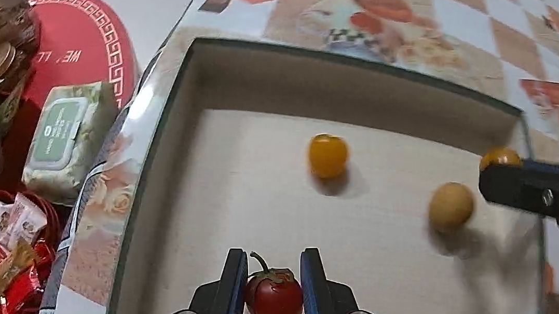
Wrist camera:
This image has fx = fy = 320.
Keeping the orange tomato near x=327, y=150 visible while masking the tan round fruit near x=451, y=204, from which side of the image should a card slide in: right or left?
right

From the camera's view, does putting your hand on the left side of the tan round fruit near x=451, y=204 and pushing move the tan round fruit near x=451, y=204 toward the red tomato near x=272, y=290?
no

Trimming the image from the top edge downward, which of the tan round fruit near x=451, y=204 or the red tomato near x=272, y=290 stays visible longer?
the red tomato

